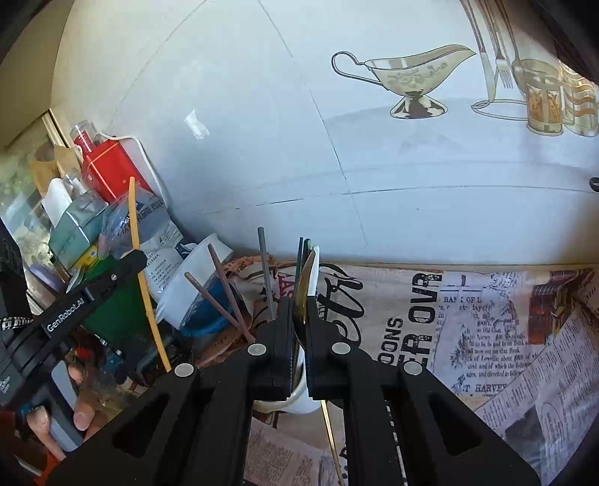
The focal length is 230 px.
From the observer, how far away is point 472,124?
158 millimetres

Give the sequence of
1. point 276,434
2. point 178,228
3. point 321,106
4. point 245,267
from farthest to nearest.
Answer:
point 178,228 → point 245,267 → point 276,434 → point 321,106

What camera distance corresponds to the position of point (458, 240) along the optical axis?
26.5 centimetres

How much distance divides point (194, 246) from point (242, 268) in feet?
0.371

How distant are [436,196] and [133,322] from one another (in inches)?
25.64

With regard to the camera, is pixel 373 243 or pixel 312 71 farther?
pixel 373 243

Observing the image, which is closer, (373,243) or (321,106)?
(321,106)

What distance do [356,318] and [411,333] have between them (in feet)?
0.326

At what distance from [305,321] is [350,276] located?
28.1 cm

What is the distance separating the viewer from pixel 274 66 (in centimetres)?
19.9

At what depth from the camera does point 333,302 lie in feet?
1.331

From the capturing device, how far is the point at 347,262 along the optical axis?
39.6 cm

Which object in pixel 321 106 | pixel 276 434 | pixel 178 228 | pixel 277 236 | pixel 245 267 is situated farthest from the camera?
pixel 178 228

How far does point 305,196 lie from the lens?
33.0 cm

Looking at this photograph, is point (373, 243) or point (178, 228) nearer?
point (373, 243)

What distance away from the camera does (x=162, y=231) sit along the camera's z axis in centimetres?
46.8

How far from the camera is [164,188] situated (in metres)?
0.453

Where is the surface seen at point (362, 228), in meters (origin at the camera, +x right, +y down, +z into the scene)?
(0.102, -0.028, 0.329)

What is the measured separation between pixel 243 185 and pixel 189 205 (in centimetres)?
17.8

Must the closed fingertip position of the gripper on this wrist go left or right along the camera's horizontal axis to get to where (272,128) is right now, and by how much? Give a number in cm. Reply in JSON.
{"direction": "left", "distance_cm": 2.8}

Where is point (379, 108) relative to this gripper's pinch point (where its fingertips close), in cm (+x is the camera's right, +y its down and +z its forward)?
(8.9, -18.1, 6.8)

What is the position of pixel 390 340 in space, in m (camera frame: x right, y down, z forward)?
(0.150, 0.144, 0.314)

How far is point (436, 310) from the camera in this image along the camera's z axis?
0.313 metres

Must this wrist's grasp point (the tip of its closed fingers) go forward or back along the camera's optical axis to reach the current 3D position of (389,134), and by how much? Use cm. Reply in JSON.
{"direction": "forward", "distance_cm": 8.4}

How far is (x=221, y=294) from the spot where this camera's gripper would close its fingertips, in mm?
352

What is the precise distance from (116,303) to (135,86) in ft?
1.519

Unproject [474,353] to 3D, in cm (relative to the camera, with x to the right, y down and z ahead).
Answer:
(26.6, 15.7, 23.3)
